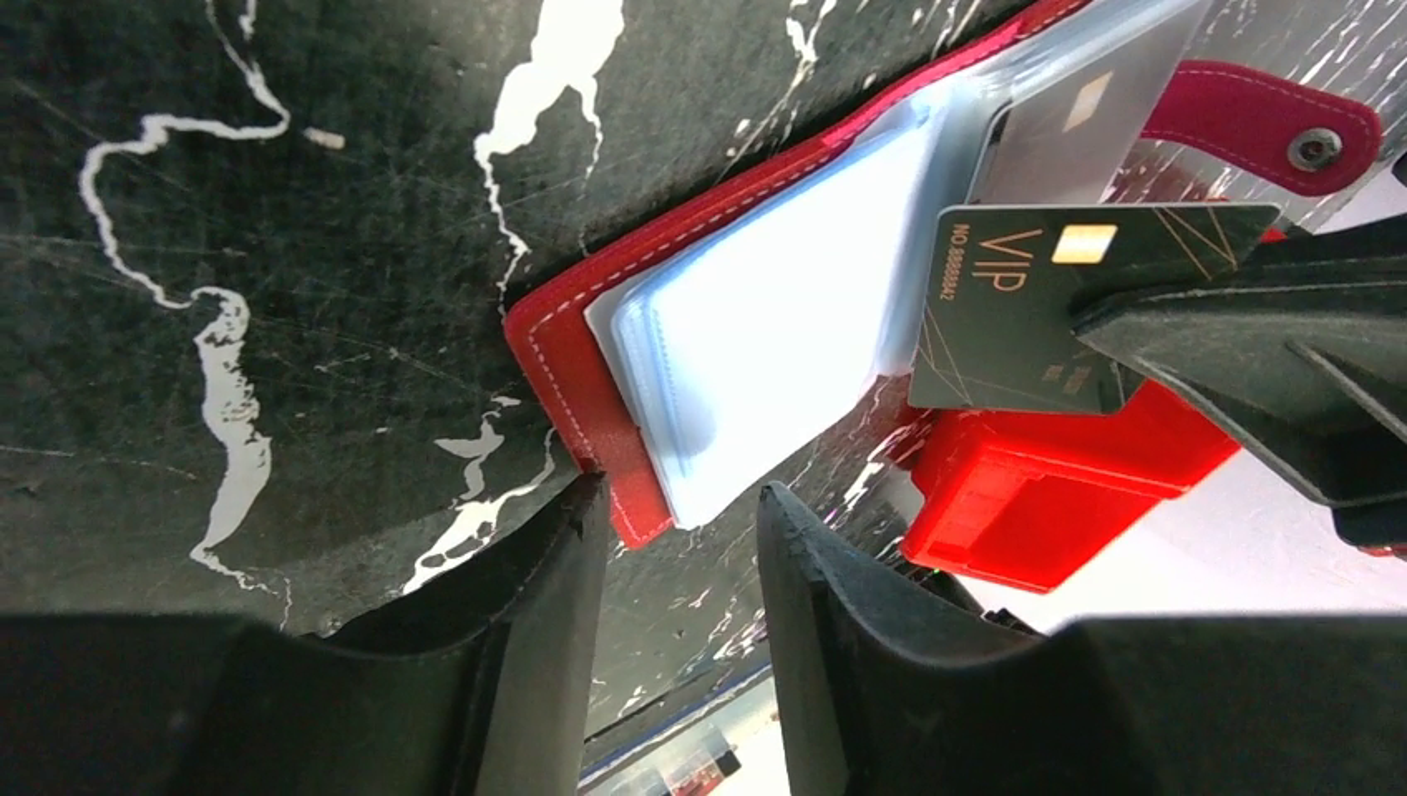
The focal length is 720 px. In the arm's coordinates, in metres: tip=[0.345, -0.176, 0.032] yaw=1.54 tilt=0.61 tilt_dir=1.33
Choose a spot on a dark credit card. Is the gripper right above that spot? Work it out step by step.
Dark credit card: at (1027, 261)
Where the gripper would land: (670, 478)
Gap right in the picture: about 0.079 m
Gap up in the picture: about 0.029 m
Picture right, in the arm's axes = (cos(yaw), sin(yaw)) = (cos(1.54), sin(1.54)) = (0.031, 1.000)
Picture up, in the arm's axes = (-sin(yaw), cos(yaw)) = (-1.000, 0.031)
Move = gap right * picture right + gap up * picture up = 0.079 * (0.031, 1.000) + 0.029 * (-1.000, 0.031) = (-0.027, 0.080) m
Target = tip + move = (0.345, -0.176) + (-0.027, 0.080) = (0.318, -0.096) m
Length of the move = sqrt((-0.027)^2 + 0.080^2) = 0.084 m
Lined up (within 0.02 m)? 0.084 >= 0.02, so no
